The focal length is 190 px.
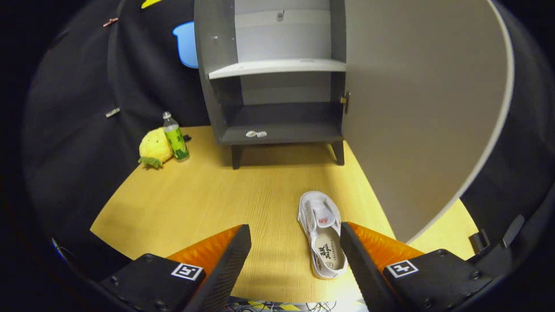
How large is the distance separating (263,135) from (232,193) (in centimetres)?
20.5

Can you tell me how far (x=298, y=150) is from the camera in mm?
652

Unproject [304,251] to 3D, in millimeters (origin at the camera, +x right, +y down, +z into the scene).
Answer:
(51, 226, 340)

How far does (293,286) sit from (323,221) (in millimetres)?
164

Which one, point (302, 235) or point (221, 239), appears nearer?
point (221, 239)

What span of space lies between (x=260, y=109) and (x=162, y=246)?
0.63 m

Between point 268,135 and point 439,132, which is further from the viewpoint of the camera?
point 268,135

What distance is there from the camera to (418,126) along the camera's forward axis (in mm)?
168

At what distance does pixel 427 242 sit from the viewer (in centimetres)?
28.0

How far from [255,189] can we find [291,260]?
9.79 inches

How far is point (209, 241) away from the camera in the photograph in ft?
0.37

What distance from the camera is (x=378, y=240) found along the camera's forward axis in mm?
98

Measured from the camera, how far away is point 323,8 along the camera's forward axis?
44.6 centimetres

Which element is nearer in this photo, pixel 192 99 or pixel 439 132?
pixel 439 132

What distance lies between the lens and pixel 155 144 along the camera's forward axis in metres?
0.62

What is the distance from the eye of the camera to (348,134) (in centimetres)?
43.6

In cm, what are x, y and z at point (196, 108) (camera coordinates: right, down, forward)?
(-42.2, -27.2, 87.2)

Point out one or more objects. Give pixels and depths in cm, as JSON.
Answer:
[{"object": "white sandal", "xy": [321, 233], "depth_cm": 32.2}, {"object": "wooden table", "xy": [200, 204], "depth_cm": 48.1}, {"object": "yellow plush toy", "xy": [153, 148], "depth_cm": 61.3}, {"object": "grey cabinet", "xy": [274, 50], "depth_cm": 57.3}, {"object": "green label", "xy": [175, 137], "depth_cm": 60.5}]
